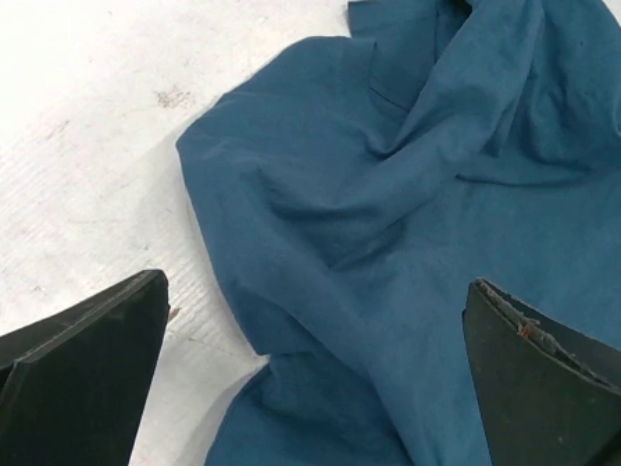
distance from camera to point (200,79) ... 331 mm
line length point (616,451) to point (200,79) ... 308 mm
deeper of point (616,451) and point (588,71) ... point (588,71)
